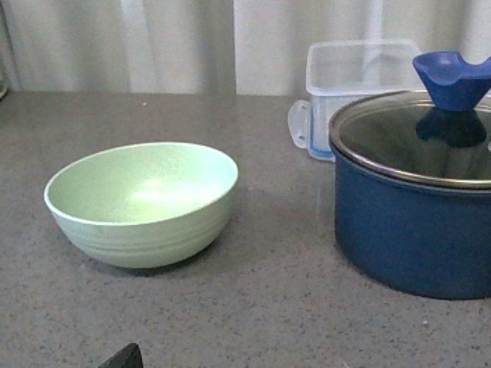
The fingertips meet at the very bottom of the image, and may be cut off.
What forward advance puts the fingertips level with the green bowl at [142, 204]? Answer: 32.2 cm
lateral delta fingertips to the green bowl at [142, 204] Answer: left by 14.8 cm
